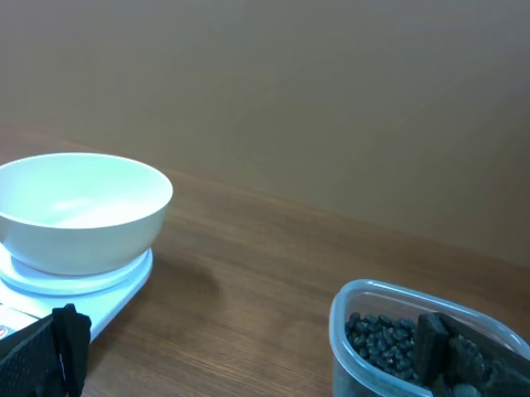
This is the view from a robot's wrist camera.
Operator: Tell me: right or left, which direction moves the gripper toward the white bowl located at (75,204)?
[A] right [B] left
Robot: [B]
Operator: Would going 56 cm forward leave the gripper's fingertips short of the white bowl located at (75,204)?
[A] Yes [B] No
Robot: [B]
